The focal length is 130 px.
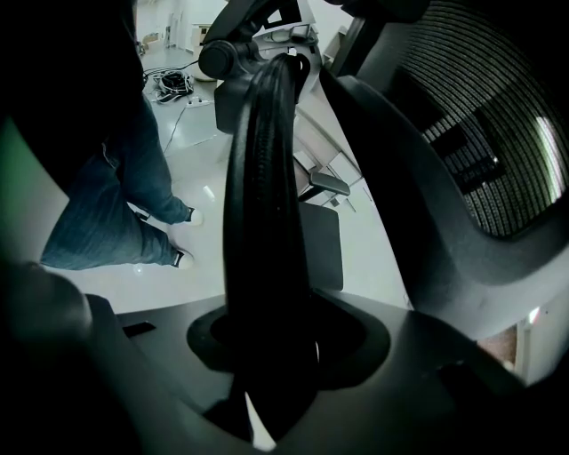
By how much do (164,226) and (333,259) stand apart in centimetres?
121.7

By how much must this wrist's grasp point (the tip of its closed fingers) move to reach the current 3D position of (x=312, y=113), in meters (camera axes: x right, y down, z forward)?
(0.178, -0.771, 0.612)

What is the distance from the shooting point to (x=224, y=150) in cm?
106.2

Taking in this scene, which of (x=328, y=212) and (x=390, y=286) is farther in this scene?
(x=390, y=286)

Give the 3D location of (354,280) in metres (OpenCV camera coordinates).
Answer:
(0.770, 0.638, 1.360)

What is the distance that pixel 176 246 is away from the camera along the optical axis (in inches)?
32.55

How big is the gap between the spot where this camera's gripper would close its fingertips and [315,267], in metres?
0.609

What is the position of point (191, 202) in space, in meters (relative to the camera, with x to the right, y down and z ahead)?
(-0.772, -0.179, 0.961)

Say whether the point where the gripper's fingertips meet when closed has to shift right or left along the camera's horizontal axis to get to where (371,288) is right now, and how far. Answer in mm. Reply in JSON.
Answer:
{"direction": "right", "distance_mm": 1070}

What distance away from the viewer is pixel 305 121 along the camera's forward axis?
780mm

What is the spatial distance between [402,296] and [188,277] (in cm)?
287.5

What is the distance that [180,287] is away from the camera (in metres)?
0.758

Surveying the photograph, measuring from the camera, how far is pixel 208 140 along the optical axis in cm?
88.5

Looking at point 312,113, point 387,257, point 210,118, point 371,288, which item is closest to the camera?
point 312,113

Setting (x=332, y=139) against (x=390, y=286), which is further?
(x=390, y=286)

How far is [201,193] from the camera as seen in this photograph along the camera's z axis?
1.016m

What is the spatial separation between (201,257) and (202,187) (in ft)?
1.943

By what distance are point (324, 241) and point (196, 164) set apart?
3.847 feet

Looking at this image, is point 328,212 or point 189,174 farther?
point 189,174

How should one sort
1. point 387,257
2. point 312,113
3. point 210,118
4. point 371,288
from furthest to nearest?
point 387,257 → point 371,288 → point 210,118 → point 312,113

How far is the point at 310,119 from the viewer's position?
2.416ft

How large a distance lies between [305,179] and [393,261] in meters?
1.912

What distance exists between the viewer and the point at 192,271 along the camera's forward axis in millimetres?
830

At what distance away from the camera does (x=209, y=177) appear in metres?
1.078

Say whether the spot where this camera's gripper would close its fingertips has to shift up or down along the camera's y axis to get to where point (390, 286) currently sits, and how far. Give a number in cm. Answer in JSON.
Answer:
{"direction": "down", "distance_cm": 87.5}

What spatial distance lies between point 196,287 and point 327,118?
4.863ft

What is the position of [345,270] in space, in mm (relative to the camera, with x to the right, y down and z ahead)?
(646, 509, 1353)
